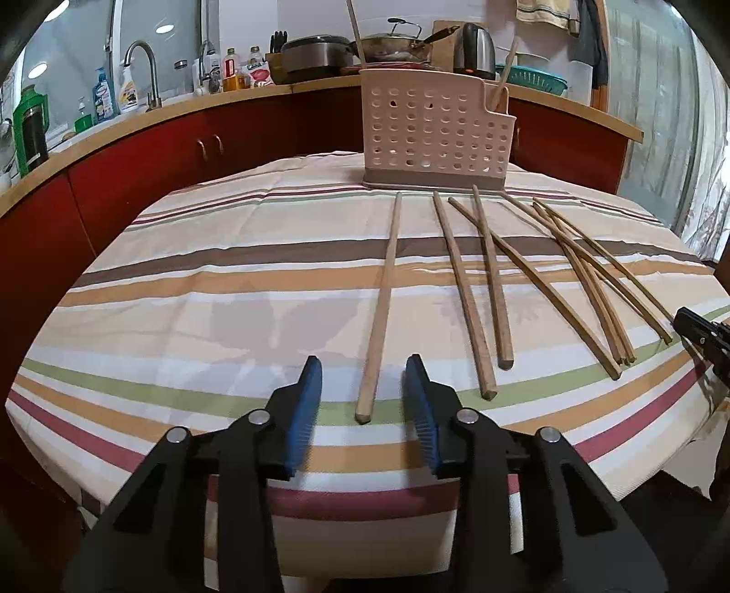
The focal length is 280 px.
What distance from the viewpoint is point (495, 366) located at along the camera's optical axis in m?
0.130

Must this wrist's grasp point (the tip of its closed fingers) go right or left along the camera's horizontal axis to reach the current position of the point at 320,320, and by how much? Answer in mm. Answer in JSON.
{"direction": "left", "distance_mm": 25}

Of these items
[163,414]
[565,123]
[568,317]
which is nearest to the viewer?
[163,414]

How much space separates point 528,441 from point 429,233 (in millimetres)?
192

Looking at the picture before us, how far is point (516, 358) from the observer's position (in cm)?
13.2

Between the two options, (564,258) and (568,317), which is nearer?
(568,317)

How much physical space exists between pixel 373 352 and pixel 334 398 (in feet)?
0.104

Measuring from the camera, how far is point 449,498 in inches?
3.27

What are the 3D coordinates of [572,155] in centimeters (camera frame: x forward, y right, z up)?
(53.7, 56.6, 38.1)

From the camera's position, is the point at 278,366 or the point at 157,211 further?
the point at 157,211

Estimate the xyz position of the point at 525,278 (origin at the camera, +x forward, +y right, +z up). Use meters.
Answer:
(0.184, 0.119, 0.013)

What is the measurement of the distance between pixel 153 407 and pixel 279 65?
1.350m

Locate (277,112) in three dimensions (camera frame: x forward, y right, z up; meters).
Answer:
(0.782, -0.299, 0.626)

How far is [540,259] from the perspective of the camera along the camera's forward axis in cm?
20.4

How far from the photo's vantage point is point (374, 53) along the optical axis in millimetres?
746

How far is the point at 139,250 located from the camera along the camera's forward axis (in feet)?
0.792

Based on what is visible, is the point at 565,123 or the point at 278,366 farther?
the point at 565,123

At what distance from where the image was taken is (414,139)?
0.925ft

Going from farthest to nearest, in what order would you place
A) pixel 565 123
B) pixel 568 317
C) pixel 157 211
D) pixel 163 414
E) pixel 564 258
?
1. pixel 565 123
2. pixel 157 211
3. pixel 564 258
4. pixel 568 317
5. pixel 163 414

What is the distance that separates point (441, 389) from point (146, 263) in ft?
0.928

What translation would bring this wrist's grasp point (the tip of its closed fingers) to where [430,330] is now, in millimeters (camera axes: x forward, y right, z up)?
(21, 36, 16)

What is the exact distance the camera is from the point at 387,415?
0.114 metres

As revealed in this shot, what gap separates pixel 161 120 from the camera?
0.441 m

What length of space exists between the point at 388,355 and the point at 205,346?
10.4 centimetres

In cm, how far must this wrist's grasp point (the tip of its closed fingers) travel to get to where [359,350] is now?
1.4

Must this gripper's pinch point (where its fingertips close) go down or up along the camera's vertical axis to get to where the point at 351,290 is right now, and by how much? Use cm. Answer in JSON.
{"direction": "up", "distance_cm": 3.8}

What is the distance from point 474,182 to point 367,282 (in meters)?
0.223
